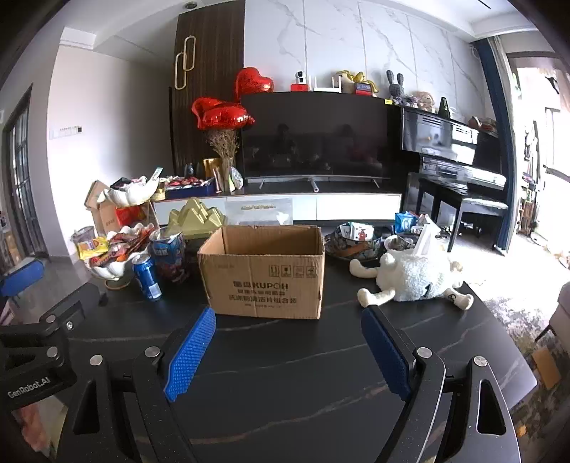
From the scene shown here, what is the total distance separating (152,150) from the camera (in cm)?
270.4

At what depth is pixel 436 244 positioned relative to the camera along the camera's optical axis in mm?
478

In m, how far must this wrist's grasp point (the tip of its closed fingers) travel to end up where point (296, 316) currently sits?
0.316

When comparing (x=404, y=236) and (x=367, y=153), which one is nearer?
(x=404, y=236)

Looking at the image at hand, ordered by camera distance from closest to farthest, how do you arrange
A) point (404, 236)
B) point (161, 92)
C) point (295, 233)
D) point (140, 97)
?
point (295, 233) → point (404, 236) → point (140, 97) → point (161, 92)

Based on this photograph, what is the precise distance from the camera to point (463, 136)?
4.439 ft

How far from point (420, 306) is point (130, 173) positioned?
3.263m

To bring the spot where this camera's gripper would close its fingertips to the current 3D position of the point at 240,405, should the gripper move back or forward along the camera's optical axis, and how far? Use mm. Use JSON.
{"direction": "forward", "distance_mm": 138}

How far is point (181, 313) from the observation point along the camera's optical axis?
1.464ft

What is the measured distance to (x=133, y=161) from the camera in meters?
2.299

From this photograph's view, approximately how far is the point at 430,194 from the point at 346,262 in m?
1.667

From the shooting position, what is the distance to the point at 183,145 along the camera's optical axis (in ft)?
5.439

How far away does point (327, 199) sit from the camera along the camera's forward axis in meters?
1.507

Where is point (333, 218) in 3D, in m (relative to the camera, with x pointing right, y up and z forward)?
(0.330, 0.195, 1.576)

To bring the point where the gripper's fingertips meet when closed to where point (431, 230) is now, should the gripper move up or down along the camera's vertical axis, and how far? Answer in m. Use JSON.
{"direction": "up", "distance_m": 0.071}

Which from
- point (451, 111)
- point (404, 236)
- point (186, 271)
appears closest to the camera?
point (186, 271)

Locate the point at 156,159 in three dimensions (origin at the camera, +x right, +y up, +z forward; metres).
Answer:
(-2.106, 1.381, 2.865)

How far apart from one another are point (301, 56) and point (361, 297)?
1.911 metres

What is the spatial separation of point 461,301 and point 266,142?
5.361ft

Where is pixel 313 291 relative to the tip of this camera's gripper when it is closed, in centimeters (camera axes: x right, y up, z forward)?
(4.4, -4.8, 26.5)

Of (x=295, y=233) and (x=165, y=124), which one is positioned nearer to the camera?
(x=295, y=233)

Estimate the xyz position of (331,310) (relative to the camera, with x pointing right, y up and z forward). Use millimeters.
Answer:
(94, -142, 459)

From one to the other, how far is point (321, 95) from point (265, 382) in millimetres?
1773

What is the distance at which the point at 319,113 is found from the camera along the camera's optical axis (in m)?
1.469

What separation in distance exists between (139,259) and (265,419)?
44.5 centimetres

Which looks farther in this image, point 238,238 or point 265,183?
point 265,183

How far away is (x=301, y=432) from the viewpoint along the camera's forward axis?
0.225m
